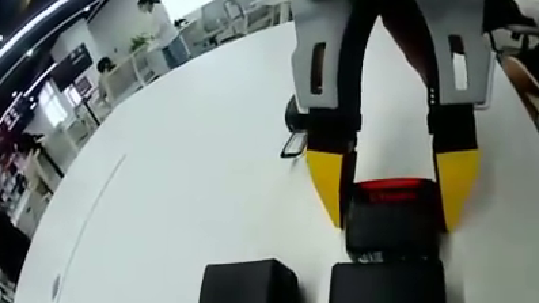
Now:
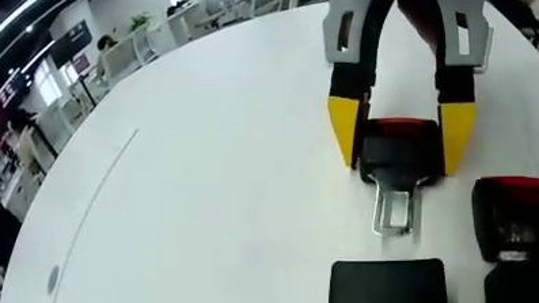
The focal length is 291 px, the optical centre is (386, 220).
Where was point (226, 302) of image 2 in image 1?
[164, 291]
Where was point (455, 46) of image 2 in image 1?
moved
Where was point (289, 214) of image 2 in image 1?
[214, 218]
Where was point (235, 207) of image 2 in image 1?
[180, 215]
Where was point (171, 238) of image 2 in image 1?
[136, 243]
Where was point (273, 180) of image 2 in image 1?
[208, 191]
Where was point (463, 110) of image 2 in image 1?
moved
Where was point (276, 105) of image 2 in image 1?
[224, 125]
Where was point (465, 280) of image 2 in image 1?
hidden
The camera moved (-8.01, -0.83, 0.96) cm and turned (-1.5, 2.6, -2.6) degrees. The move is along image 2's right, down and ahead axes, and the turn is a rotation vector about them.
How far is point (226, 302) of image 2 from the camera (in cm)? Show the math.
Same point in image 1: (164, 291)
Lens distortion: too large to triangulate
Estimated depth ≈ 15.2 cm
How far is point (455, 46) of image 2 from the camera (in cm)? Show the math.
Same point in image 1: it moved, so can't triangulate
Estimated depth ≈ 14.8 cm
